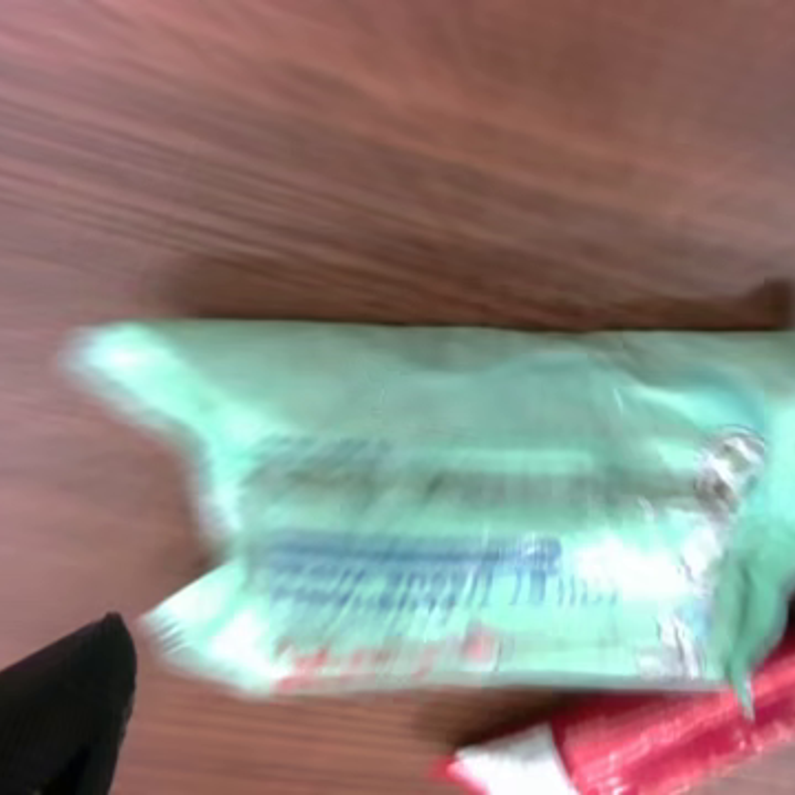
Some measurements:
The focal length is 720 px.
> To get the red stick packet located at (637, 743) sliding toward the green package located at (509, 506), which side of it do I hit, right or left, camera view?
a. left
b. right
b
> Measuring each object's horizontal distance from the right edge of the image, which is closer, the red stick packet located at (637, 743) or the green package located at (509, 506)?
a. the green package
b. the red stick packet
b
